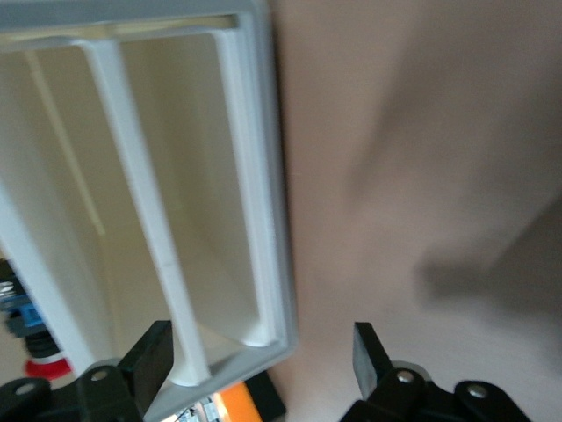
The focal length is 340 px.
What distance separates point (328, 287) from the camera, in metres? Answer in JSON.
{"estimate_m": 0.228}

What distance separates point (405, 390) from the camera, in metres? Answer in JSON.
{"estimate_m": 0.100}

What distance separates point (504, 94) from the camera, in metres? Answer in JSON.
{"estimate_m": 0.101}

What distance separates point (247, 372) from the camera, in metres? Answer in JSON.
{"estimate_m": 0.289}

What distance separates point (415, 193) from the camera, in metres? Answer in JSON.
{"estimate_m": 0.141}

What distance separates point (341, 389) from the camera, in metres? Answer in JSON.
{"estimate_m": 0.254}

